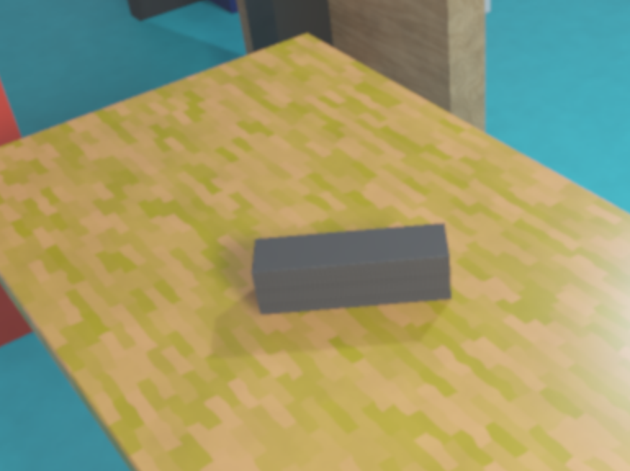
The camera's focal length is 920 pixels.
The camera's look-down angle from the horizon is 36 degrees.
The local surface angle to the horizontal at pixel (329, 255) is 0 degrees.
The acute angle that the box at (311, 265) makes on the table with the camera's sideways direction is 1 degree.
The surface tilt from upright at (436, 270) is 0 degrees.
